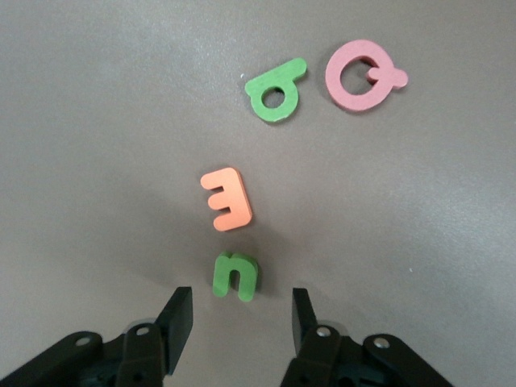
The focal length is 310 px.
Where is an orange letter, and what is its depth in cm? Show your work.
Position in the image: (231, 197)
Opposite edges: (217, 170), (235, 227)
Apparent span = √((235 − 217)² + (227 − 170)²) = 60 px
Real span ≈ 3.2 cm
Distance from the camera = focal length × real span / apparent span = 310 × 3.2 / 60 = 16.5 cm
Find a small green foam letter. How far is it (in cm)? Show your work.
Position in the image: (280, 78)
Opposite edges: (271, 69), (292, 111)
Apparent span = √((292 − 271)² + (111 − 69)²) = 47 px
Real span ≈ 2.3 cm
Distance from the camera = focal length × real span / apparent span = 310 × 2.3 / 47 = 15.2 cm
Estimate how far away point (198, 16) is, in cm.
16.1
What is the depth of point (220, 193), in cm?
16.6
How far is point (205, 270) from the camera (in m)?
0.180
